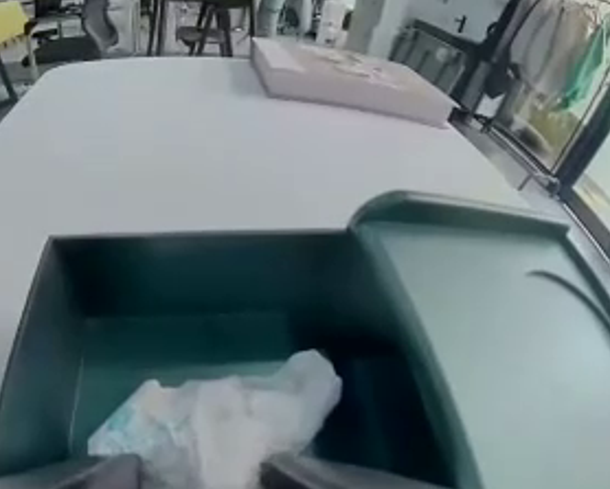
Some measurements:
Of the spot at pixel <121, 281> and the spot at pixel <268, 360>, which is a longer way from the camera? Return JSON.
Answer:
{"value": "spot at pixel <268, 360>"}
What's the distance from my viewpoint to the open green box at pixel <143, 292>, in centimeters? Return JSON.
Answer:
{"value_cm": 14.3}
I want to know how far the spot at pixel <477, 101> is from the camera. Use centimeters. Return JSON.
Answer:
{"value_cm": 323.0}
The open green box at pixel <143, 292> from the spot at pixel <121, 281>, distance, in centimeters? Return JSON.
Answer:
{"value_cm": 1.2}
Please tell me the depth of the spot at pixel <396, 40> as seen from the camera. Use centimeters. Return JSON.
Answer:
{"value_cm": 367.9}
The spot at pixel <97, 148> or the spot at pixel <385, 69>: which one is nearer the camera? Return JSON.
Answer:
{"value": "spot at pixel <97, 148>"}
